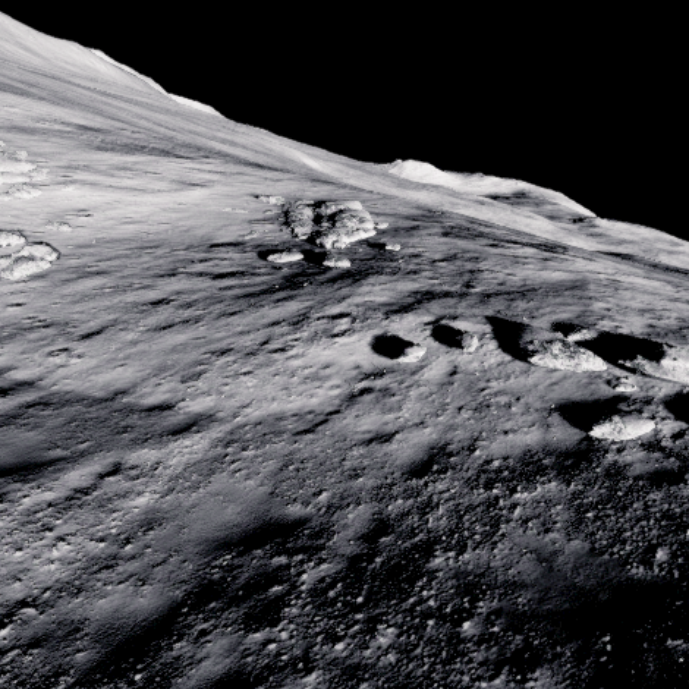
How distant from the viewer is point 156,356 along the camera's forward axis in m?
10.7

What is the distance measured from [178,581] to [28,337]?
346 inches

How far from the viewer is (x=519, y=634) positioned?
4.37 meters

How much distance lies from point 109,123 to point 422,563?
37.2m

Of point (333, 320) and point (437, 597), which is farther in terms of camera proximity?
point (333, 320)

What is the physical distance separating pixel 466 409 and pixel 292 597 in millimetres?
4358

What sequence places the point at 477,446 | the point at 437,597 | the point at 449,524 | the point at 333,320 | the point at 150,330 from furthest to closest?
the point at 150,330
the point at 333,320
the point at 477,446
the point at 449,524
the point at 437,597

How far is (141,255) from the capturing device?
1613 centimetres

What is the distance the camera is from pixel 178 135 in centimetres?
8160

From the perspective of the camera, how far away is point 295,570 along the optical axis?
17.9 ft

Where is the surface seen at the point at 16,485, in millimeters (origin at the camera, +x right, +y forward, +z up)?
(-4644, 7106, -2054)

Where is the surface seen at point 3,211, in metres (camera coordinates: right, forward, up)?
(-12.25, 18.83, 4.73)

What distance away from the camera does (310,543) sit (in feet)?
19.1

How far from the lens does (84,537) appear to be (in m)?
6.31

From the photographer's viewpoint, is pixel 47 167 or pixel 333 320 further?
pixel 47 167

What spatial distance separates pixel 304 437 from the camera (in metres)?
7.92

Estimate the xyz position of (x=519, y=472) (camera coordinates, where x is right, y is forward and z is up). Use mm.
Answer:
(2584, 6549, -1889)

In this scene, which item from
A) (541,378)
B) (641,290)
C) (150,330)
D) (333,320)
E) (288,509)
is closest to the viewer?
(288,509)

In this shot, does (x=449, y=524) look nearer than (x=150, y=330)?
Yes

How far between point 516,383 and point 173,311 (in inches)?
345

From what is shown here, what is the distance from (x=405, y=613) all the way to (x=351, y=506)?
1.77 metres

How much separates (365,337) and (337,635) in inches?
260

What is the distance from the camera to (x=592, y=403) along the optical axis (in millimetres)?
7785
